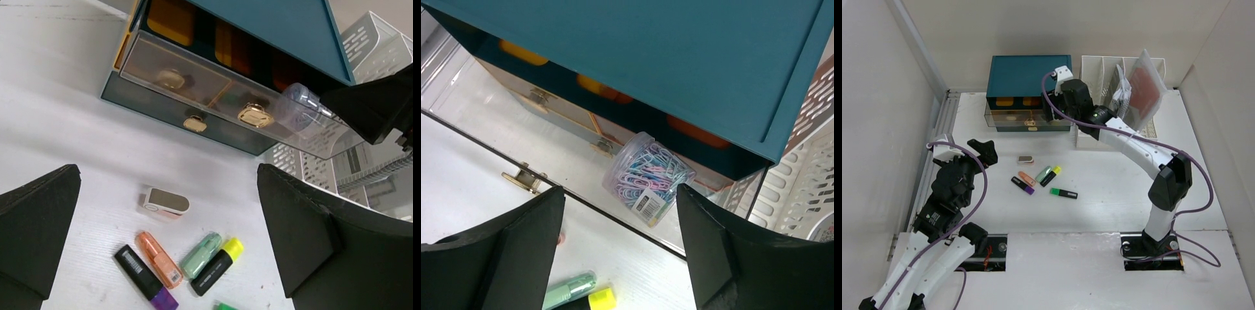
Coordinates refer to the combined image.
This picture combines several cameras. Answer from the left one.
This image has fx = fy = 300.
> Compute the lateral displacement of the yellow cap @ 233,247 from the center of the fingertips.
Roughly 9.3 cm to the right for the yellow cap @ 233,247.
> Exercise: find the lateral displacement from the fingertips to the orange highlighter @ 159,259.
My estimate is 1.9 cm to the left.
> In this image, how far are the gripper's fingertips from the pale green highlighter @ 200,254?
About 33.0 cm.
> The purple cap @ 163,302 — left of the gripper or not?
yes
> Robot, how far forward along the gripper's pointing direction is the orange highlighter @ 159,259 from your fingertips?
4.7 cm ahead.
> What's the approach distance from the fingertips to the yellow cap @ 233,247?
Roughly 7.8 cm.
